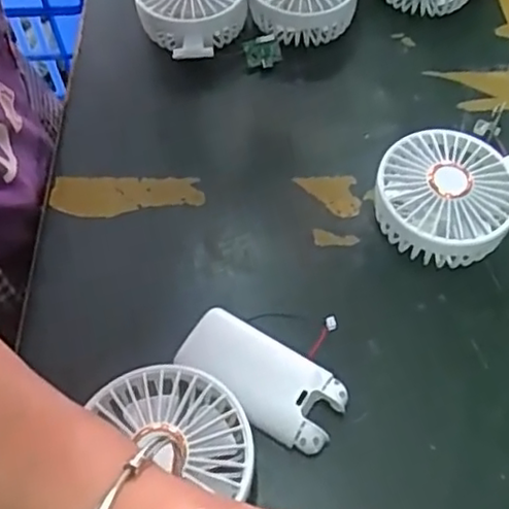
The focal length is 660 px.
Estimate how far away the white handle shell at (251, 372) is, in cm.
36.5
